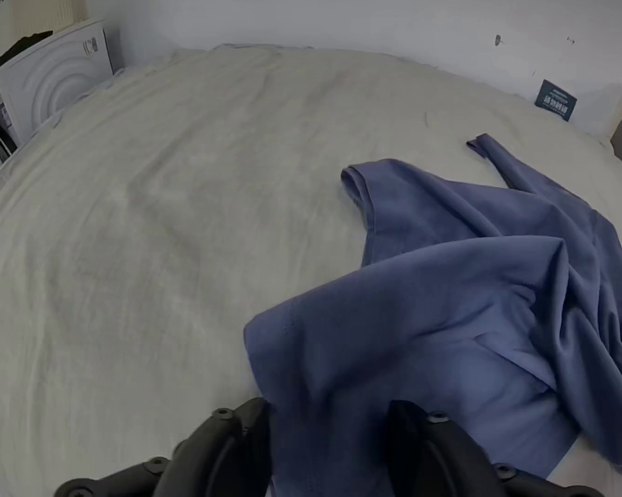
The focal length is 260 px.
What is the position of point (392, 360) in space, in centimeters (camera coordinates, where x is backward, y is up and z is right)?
(-12.5, -5.8, 4.2)

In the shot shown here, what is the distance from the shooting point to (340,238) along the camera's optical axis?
0.158 meters

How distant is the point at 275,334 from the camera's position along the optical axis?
0.397 ft

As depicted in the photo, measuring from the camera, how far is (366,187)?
0.632 ft

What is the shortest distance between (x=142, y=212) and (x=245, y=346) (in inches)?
5.35

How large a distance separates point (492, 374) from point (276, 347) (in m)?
0.126

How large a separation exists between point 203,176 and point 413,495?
0.766 ft

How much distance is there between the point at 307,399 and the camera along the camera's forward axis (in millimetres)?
111

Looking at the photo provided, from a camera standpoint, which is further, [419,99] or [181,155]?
[419,99]

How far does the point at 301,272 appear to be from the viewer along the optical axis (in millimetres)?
141

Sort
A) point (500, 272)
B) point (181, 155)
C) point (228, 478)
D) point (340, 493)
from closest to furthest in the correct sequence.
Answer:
point (228, 478), point (340, 493), point (500, 272), point (181, 155)

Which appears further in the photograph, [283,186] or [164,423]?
[283,186]

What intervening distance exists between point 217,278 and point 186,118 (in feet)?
0.795

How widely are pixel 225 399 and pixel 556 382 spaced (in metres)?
0.199

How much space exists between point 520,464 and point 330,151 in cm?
26.3

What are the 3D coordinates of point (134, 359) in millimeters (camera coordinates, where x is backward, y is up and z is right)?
(-108, -52, -91)

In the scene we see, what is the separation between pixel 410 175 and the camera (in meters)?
0.199

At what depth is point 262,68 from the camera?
1.402 ft

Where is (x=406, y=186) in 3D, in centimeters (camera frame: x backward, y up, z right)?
(-19.7, 5.1, 7.4)

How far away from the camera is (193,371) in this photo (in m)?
0.106

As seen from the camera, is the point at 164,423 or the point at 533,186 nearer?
the point at 164,423

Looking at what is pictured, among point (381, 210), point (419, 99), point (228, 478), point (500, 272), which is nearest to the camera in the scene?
point (228, 478)

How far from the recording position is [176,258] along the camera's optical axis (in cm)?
14.7
